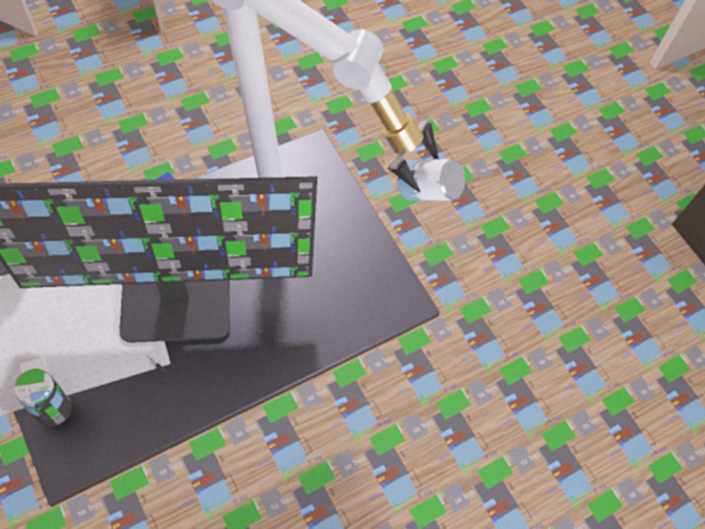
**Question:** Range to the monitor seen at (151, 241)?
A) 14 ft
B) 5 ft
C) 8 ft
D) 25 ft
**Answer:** B) 5 ft

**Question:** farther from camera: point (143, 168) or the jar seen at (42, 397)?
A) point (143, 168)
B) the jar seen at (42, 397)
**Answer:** A) point (143, 168)

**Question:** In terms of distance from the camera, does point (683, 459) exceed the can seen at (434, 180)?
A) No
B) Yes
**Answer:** B) Yes

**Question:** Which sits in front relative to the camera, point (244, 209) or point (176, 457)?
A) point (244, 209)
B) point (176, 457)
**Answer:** A) point (244, 209)

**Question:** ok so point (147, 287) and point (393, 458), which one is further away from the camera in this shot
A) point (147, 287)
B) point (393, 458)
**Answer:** B) point (393, 458)

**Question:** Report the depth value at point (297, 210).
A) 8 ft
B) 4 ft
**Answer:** B) 4 ft

